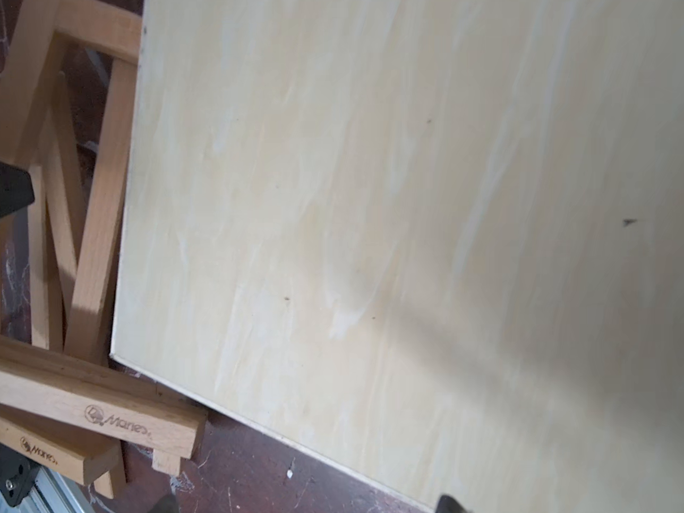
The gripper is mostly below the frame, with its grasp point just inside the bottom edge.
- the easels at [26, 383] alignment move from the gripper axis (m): left: 0.152, down: 0.034
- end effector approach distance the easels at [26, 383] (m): 0.092
